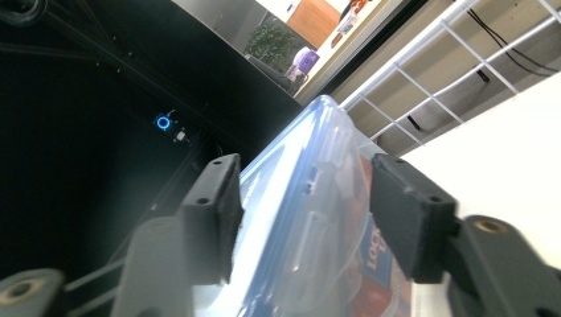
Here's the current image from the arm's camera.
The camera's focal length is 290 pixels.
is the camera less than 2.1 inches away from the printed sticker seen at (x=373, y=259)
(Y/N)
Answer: N
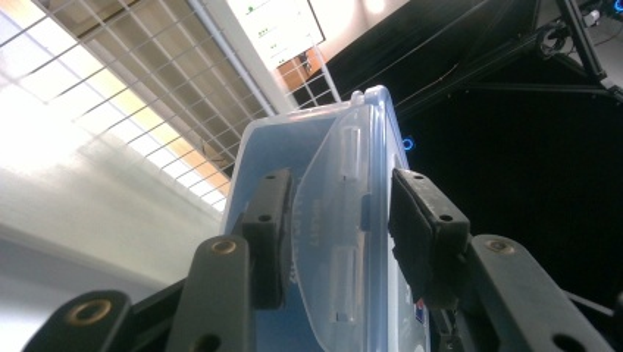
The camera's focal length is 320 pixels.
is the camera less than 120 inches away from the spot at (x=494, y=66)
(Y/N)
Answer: Y
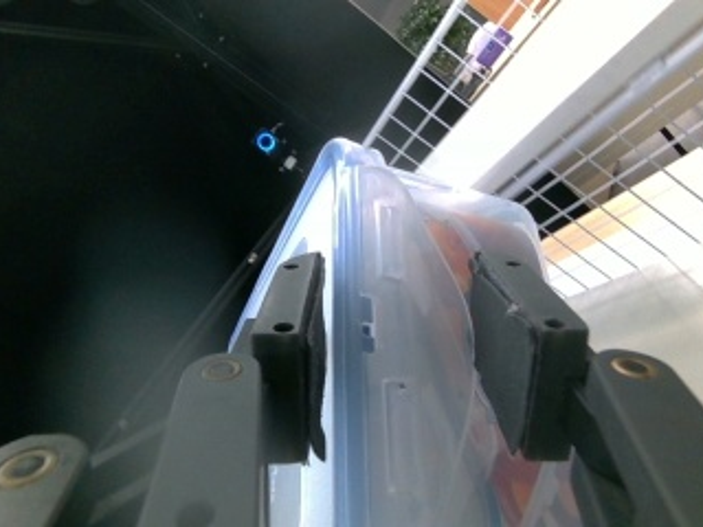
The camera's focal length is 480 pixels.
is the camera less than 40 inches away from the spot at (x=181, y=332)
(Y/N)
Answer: N
